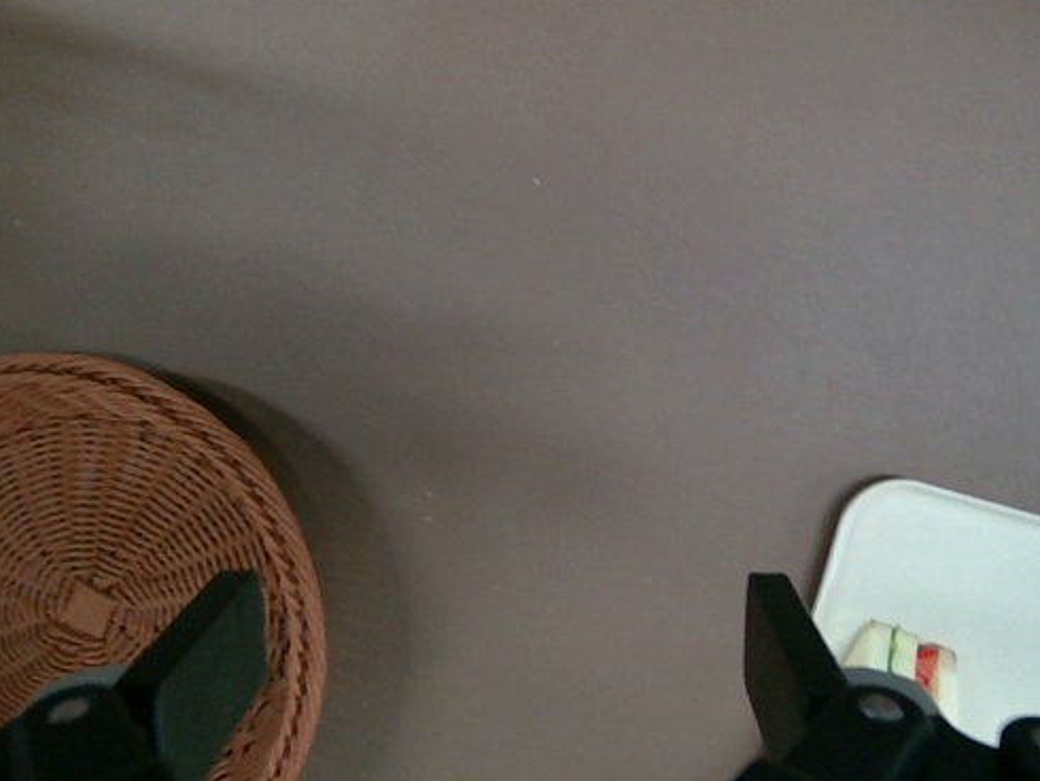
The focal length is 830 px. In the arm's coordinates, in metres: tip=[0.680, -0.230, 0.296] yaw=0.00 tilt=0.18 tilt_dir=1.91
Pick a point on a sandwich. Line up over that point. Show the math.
Sandwich: pixel (903, 656)
Spot straight below the gripper: (581, 417)
Error right in the image ≈ 0.172 m
Error up in the image ≈ -0.129 m
Image right, in the arm's axes = (cos(yaw), sin(yaw)) = (cos(0.00), sin(0.00)) = (1.000, 0.000)
Image up, in the arm's axes = (-sin(yaw), cos(yaw)) = (0.000, 1.000)
Move = error right × image right + error up × image up = 0.172 × (1.000, 0.000) + (-0.129) × (0.000, 1.000) = (0.172, -0.129) m
Goal = tip + move = (0.680, -0.230) + (0.172, -0.129) = (0.852, -0.359) m
Length of the move = √(0.172² + (-0.129)²) = 0.215 m
Already lined up (within 0.02 m)? 0.215 ≥ 0.02, so no
